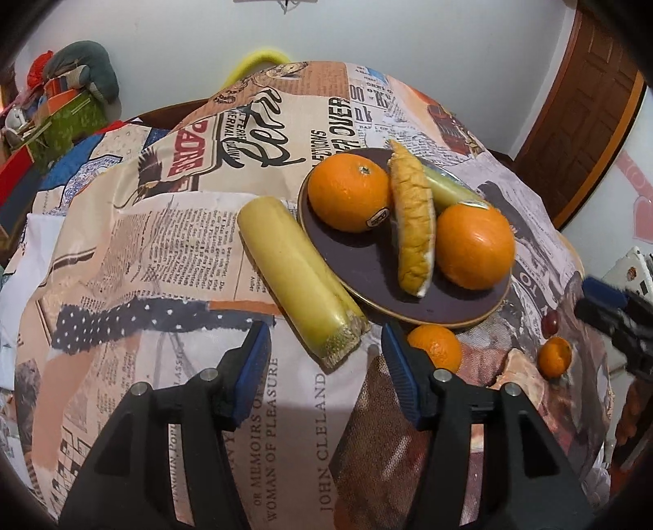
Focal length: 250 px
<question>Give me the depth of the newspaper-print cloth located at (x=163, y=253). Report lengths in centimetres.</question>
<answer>14.9 centimetres</answer>
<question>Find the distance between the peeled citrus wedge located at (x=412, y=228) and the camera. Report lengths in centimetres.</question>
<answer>13.6 centimetres</answer>
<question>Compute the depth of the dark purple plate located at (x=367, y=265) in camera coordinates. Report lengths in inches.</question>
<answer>6.8 inches</answer>
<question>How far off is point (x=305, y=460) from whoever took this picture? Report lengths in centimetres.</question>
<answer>9.5 centimetres</answer>
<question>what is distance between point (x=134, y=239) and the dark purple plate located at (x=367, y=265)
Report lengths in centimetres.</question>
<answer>18.6 centimetres</answer>
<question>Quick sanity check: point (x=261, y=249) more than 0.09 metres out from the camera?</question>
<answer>yep</answer>
